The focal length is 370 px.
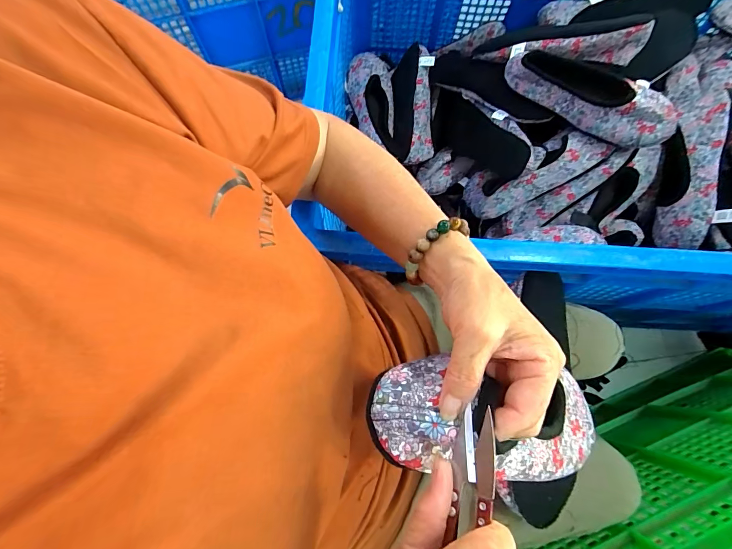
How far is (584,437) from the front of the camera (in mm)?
338

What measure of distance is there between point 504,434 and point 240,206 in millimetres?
195

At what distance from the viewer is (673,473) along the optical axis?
1.660 ft

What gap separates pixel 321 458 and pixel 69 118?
20.9 cm

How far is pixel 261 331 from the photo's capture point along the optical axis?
0.199 meters

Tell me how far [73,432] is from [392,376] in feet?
0.551

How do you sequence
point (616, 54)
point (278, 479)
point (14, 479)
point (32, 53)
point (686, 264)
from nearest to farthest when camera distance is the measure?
point (14, 479) < point (32, 53) < point (278, 479) < point (686, 264) < point (616, 54)

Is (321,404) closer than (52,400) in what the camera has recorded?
No

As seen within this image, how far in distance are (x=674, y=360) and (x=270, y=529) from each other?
1.108 meters

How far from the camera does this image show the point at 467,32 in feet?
2.748

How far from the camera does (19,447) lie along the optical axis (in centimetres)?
12.6

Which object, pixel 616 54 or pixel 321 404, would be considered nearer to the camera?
pixel 321 404

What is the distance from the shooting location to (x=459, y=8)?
79.9 centimetres

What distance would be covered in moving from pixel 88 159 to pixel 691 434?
816 millimetres

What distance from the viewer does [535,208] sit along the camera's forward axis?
26.87 inches

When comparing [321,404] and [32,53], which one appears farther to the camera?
[321,404]

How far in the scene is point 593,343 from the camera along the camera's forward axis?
0.446 metres

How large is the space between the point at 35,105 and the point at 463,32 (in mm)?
915

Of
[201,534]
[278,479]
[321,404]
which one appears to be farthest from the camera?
[321,404]

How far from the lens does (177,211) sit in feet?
0.588

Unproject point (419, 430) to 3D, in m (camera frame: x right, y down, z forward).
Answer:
(0.031, 0.093, 0.215)

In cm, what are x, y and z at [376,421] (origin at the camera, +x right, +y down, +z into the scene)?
(0.6, 9.2, 22.6)

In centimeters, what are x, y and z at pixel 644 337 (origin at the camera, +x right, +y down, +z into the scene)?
(72.1, 16.2, 94.0)
